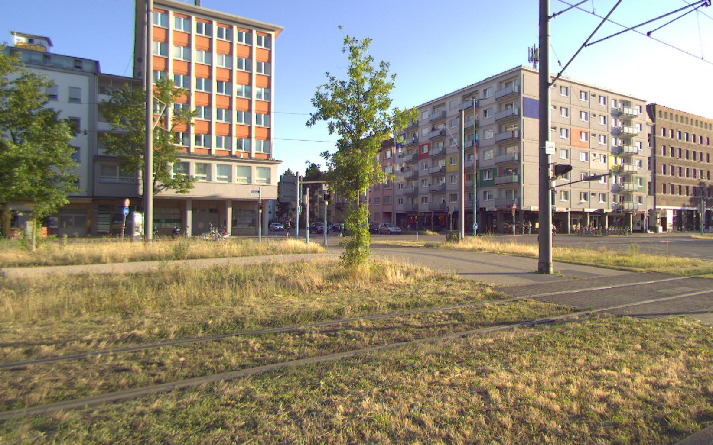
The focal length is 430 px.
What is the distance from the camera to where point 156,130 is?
141 ft

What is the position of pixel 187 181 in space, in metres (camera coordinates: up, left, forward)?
(3.41, 14.42, 37.16)

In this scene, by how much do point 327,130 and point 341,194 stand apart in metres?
1.49

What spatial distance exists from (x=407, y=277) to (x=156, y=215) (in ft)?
148

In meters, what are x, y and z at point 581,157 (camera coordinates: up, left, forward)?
(9.04, -32.47, 60.07)

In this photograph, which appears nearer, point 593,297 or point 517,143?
point 593,297

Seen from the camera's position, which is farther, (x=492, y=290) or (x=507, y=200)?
(x=507, y=200)

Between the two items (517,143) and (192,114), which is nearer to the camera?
(192,114)

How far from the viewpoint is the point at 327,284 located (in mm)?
9278

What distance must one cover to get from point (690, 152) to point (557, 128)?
37.9 meters

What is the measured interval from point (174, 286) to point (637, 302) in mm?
8710

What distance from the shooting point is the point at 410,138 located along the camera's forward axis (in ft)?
250

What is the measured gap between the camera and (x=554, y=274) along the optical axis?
10.9 metres

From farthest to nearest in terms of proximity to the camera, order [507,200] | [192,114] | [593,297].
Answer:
1. [507,200]
2. [192,114]
3. [593,297]

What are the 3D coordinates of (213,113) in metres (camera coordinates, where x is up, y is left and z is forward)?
(11.04, 15.00, 45.35)

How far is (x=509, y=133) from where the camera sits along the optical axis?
177 ft

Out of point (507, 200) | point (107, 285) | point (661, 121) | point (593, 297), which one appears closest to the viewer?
point (593, 297)

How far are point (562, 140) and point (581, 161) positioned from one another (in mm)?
4733

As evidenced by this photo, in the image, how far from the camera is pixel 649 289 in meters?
8.85

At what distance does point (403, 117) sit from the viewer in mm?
10343

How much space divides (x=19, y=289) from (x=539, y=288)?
420 inches

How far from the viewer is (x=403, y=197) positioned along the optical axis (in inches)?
3051

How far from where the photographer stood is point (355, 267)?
997cm
